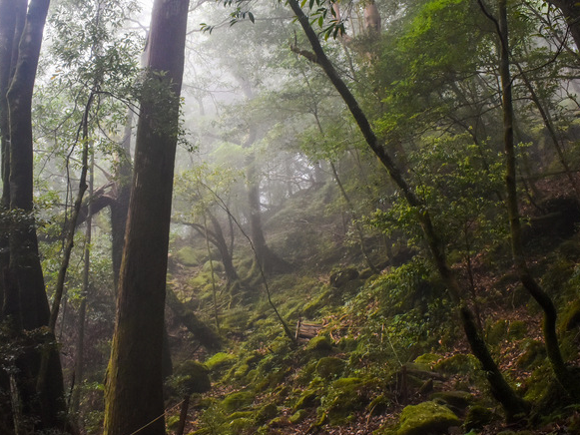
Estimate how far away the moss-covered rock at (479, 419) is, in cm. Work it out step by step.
Edges: (465, 416), (496, 416)
True size ≈ 31.3 cm
Apparent size = 496 - 465 = 31 px
Focal length ≈ 480 px
Distance from the camera = focal length * true size / apparent size = 480 * 31.3 / 31 = 484.6 cm
